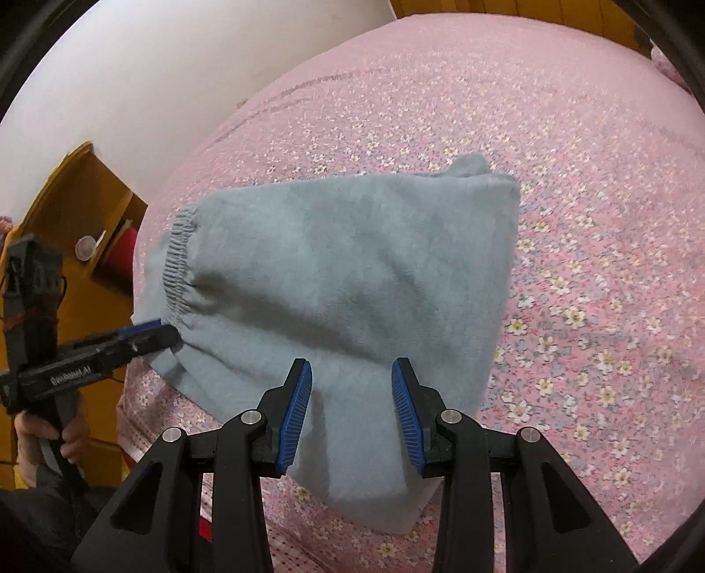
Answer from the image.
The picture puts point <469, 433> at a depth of 6.9 centimeters.
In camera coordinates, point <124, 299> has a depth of 86.1 centimeters.
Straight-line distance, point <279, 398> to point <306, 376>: 2.2 centimeters.
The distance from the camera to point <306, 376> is 11.2 centimeters.
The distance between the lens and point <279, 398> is 9.1 centimeters.
